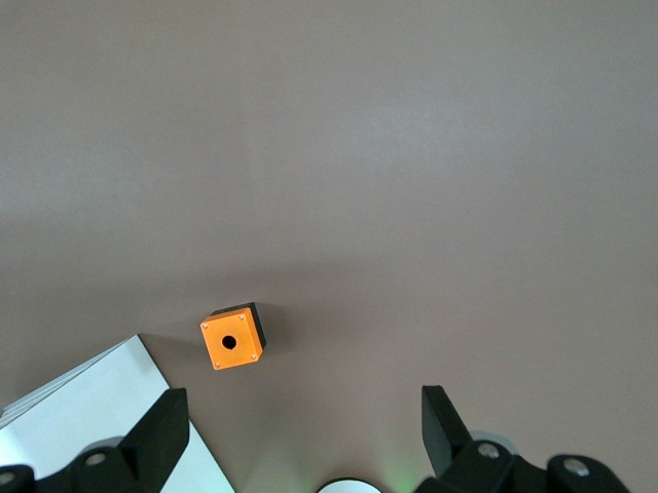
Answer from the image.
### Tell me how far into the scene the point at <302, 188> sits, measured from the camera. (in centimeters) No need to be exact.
62 centimeters

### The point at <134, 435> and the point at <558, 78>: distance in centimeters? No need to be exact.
67 centimeters

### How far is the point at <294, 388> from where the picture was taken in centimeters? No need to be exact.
67 centimeters

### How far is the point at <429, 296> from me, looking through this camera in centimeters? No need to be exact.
63 centimeters

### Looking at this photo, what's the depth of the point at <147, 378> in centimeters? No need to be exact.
63 centimeters

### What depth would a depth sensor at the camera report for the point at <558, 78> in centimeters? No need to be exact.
57 centimeters

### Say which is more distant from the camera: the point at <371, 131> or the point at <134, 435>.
the point at <371, 131>

